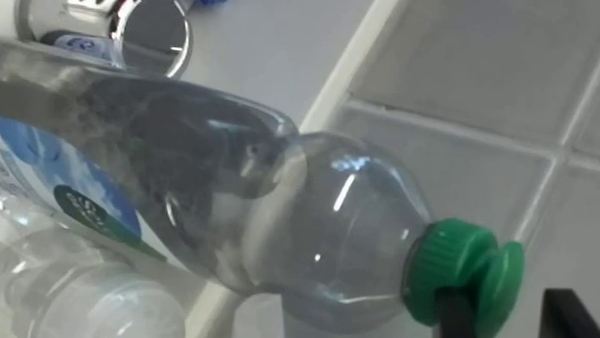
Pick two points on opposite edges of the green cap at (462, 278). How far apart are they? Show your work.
Real span: about 2.9 cm
Edge pixels: (408, 260), (517, 297)
Span in pixels = sqrt((517 - 408)^2 + (297 - 260)^2) = 115 px
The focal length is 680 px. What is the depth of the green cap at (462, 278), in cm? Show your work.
Distance from the camera = focal length * real span / span in pixels = 680 * 2.9 / 115 = 17.1 cm
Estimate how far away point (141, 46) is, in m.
0.26
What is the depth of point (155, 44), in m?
0.27
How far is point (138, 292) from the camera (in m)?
0.20
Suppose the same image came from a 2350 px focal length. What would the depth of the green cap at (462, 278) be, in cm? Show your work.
Distance from the camera = focal length * real span / span in pixels = 2350 * 2.9 / 115 = 59.3 cm
